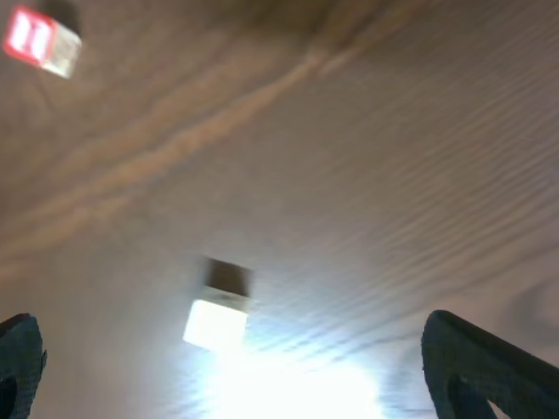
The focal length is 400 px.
Q: Distance from the end of the fingers to the cube at <41, 43>, please. Answer in centimetres.
A: 23.3 centimetres
Q: Distance from the end of the fingers to the white block at <214, 332>, please. Answer in centimetres.
A: 15.6 centimetres
